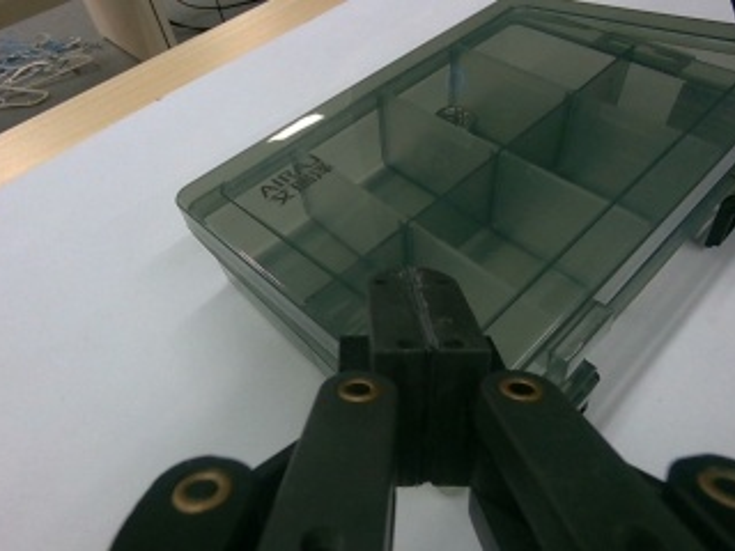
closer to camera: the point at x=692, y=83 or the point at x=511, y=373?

the point at x=511, y=373

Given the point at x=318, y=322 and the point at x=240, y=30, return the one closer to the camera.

the point at x=318, y=322

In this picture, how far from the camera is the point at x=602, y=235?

about 168 millimeters

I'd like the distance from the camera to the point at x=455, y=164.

about 206 millimeters

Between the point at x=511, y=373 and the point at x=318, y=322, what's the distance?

about 73 millimeters

